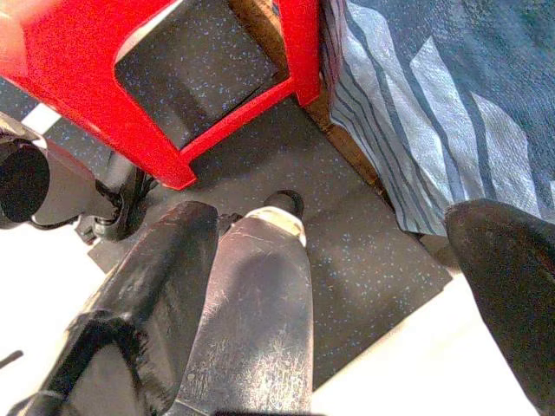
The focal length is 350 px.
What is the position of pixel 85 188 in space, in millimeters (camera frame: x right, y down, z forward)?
(-259, -22, 468)

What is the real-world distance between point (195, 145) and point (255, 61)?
223 mm

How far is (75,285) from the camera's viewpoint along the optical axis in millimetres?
710

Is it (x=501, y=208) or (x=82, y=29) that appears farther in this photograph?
(x=82, y=29)

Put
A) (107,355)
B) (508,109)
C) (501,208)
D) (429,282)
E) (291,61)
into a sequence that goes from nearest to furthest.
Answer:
(107,355), (501,208), (508,109), (291,61), (429,282)

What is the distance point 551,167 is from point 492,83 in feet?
0.216

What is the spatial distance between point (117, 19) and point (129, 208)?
42.0 centimetres

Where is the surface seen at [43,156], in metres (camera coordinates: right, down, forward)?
(-0.251, -0.052, 0.372)

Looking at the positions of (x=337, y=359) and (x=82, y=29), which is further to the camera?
(x=337, y=359)

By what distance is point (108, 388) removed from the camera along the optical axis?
6.1cm

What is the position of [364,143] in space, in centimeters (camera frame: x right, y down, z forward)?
(13.0, -9.3, 52.8)

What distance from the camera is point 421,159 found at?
365 mm

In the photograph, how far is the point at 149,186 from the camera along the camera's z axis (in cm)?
64.5

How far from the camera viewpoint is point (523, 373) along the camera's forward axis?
73mm

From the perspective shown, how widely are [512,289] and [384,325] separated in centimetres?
62.3

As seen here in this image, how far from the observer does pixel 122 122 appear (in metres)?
0.353

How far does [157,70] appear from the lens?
0.639 meters

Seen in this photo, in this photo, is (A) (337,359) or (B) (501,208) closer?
(B) (501,208)

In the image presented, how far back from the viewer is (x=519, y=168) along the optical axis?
9.76 inches

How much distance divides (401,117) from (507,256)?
29.4cm

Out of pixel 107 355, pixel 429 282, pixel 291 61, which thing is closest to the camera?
pixel 107 355

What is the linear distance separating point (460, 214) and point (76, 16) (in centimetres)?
26.0

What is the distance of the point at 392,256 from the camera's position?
63.5 centimetres
